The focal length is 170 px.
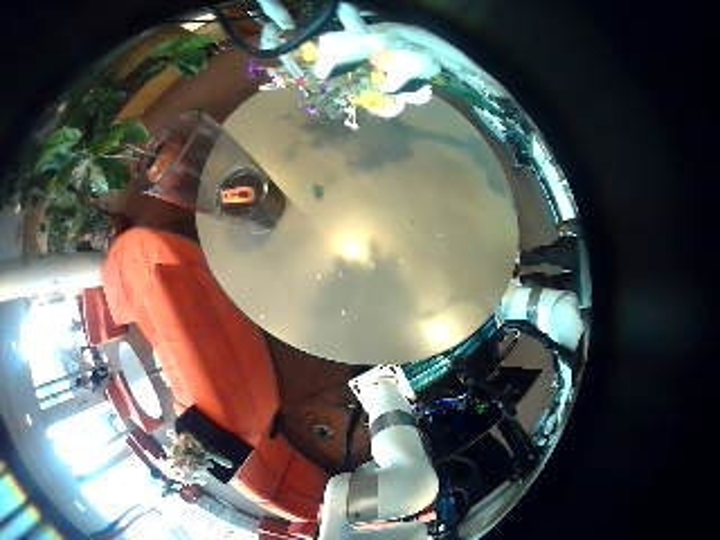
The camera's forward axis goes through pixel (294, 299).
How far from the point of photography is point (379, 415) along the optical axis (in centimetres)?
27.1

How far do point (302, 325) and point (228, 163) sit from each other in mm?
310

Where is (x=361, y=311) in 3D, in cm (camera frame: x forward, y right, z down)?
(31.3, 13.5, 2.3)

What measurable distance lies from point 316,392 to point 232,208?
4.224ft

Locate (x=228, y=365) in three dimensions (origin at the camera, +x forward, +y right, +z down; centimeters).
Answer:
(77.3, -31.5, 32.8)

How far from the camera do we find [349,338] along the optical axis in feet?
1.069

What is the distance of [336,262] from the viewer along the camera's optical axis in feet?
1.036

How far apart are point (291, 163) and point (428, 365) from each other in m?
0.599

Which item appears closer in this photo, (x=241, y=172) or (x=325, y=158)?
(x=241, y=172)

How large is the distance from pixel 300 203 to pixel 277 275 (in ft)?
0.526

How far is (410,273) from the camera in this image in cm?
27.6

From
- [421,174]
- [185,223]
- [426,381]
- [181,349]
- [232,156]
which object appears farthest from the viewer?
[185,223]

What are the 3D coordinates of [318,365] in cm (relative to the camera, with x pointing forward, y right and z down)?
(112.8, 18.7, 46.5)

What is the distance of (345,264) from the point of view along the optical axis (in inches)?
12.26

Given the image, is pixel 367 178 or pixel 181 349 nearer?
pixel 367 178

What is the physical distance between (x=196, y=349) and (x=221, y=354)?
0.135 metres

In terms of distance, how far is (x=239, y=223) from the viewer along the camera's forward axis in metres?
0.285

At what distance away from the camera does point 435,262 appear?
0.258m

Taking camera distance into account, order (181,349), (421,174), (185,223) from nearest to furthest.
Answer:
1. (421,174)
2. (181,349)
3. (185,223)

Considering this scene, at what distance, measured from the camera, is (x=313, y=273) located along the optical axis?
13.05 inches

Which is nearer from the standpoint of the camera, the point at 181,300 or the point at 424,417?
the point at 424,417

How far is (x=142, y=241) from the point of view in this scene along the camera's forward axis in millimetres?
1030

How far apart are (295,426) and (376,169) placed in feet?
5.621
